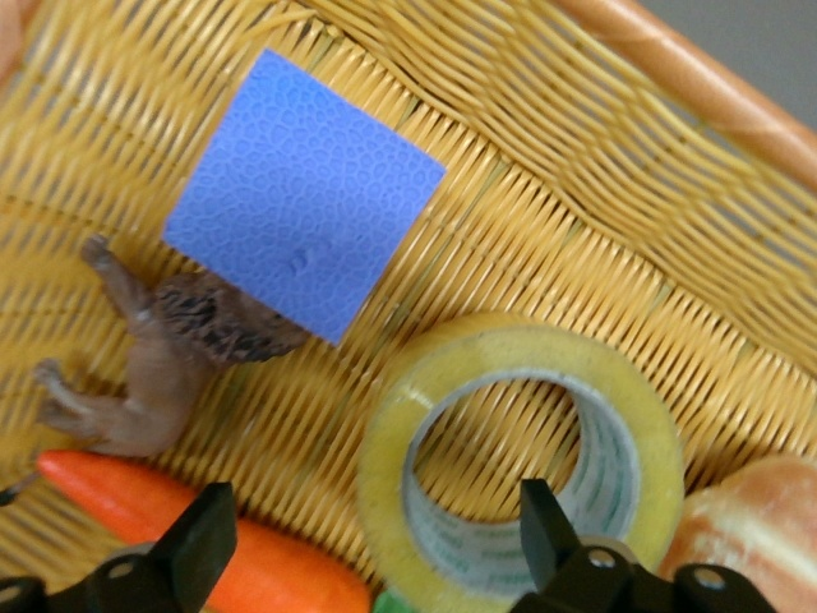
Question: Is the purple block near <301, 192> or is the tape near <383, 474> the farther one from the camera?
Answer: The tape.

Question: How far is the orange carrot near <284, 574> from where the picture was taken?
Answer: 18.8cm.

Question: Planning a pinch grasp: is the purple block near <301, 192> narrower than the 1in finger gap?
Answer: No.

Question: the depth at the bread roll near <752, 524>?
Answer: 18.1cm.

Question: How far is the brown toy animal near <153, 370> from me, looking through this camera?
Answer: 17.5cm.

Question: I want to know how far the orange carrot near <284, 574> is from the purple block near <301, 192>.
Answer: 14.5cm.

